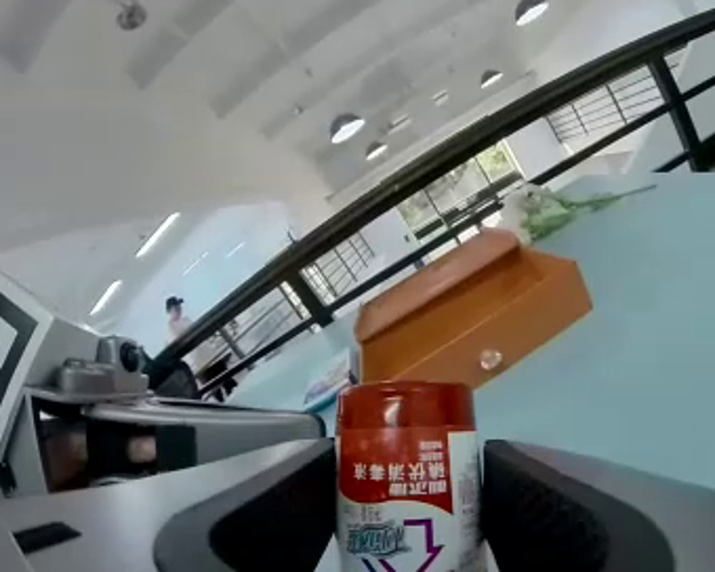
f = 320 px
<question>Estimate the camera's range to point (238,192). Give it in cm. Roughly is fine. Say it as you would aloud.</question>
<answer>Four hundred thirty-four centimetres</answer>
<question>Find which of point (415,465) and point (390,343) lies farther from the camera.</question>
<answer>Point (390,343)</answer>
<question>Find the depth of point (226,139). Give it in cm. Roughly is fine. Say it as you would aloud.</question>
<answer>Three hundred eighty-seven centimetres</answer>
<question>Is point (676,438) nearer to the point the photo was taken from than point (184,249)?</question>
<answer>Yes</answer>
